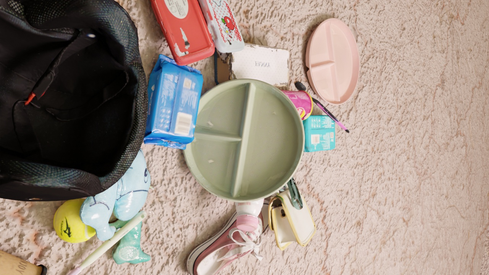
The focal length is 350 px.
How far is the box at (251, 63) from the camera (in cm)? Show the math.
Opposite edges: (214, 62), (288, 68)
Physical size parallel to the image plane ≈ 15.8 cm
Size in pixels = √((288 - 214)² + (68 - 62)²) = 74 px
Distance = focal length · physical size / size in pixels = 350 · 15.8 / 74 = 74.7 cm
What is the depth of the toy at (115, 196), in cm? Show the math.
Opposite edges: (82, 221), (146, 162)
Physical size parallel to the image plane ≈ 13.8 cm
Size in pixels = √((146 - 82)² + (221 - 162)²) = 87 px
Distance = focal length · physical size / size in pixels = 350 · 13.8 / 87 = 55.5 cm
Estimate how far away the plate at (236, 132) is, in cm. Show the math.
Opposite edges: (243, 78), (243, 202)
Physical size parallel to the image plane ≈ 23.1 cm
Size in pixels = 202 - 78 = 124 px
Distance = focal length · physical size / size in pixels = 350 · 23.1 / 124 = 65.2 cm
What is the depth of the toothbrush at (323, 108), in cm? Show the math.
Opposite edges: (295, 81), (346, 132)
Physical size parallel to the image plane ≈ 18.2 cm
Size in pixels = √((346 - 295)² + (132 - 81)²) = 72 px
Distance = focal length · physical size / size in pixels = 350 · 18.2 / 72 = 88.5 cm
